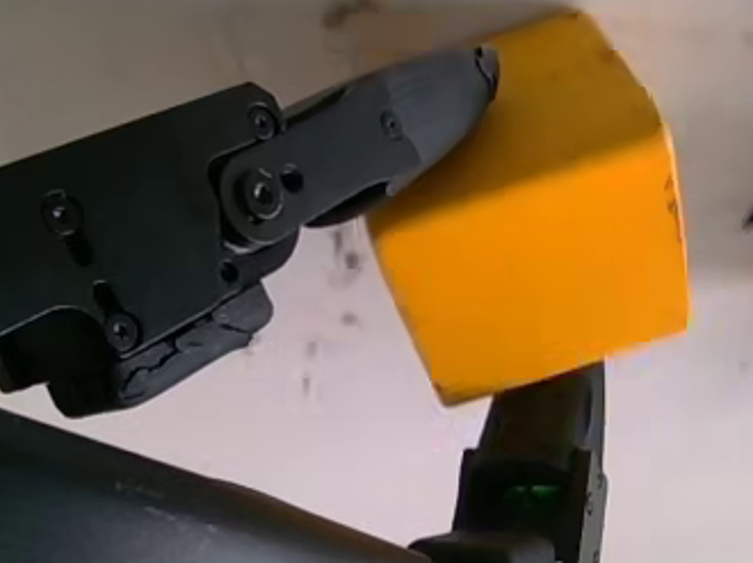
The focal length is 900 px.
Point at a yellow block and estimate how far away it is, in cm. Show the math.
Pixel: (532, 256)
Edge pixels: (377, 254), (672, 156)
Size in pixels = √((672 - 377)² + (254 - 156)²) = 311 px
Actual size ≈ 4.6 cm
Distance from the camera = focal length · actual size / size in pixels = 900 · 4.6 / 311 = 13.3 cm
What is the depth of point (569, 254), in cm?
14.0
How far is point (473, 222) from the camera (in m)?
0.136
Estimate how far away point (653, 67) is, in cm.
18.5
